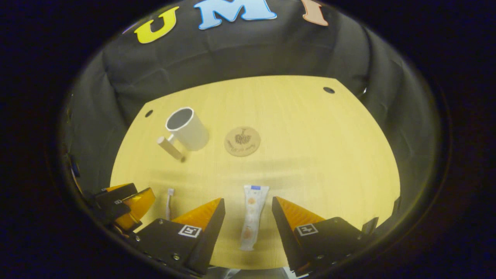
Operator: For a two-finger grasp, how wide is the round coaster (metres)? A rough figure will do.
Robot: The round coaster measures 0.09 m across.
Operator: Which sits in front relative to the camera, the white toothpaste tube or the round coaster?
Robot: Comparing the white toothpaste tube and the round coaster, the smaller distance from the camera belongs to the white toothpaste tube.
